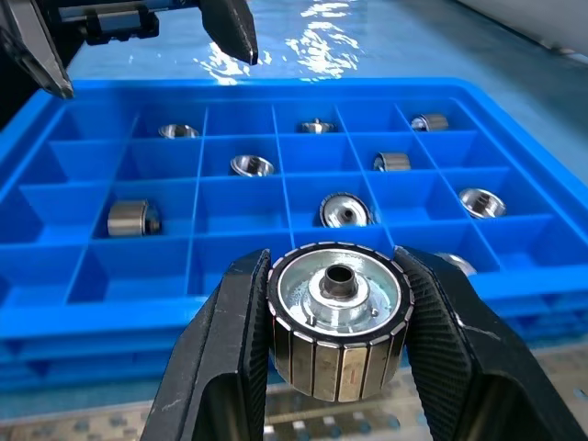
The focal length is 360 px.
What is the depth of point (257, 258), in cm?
9.0
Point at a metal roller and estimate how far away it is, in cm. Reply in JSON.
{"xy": [338, 322], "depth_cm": 7.4}
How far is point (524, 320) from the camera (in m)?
0.179
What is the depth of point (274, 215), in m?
0.253
